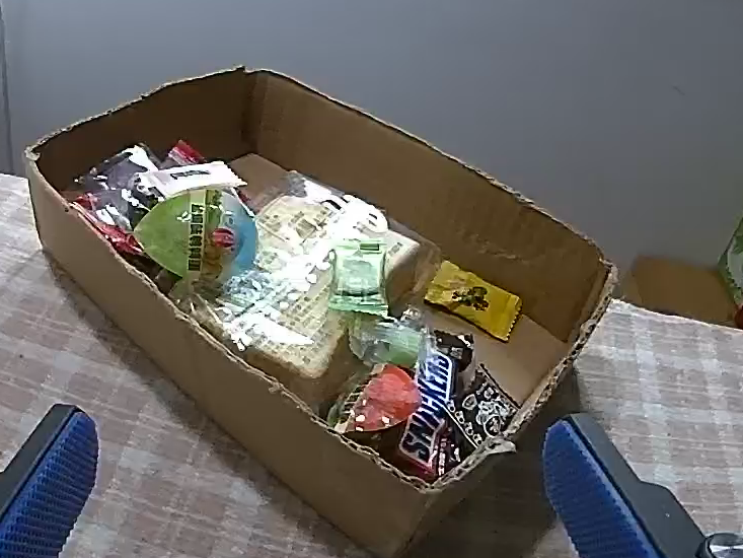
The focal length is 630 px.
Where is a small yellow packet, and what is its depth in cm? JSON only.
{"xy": [455, 289], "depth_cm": 31.1}
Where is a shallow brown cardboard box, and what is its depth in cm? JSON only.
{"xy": [230, 116], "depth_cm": 39.4}
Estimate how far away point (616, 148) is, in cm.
71.9
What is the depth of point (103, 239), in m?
0.24
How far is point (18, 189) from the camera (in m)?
0.37
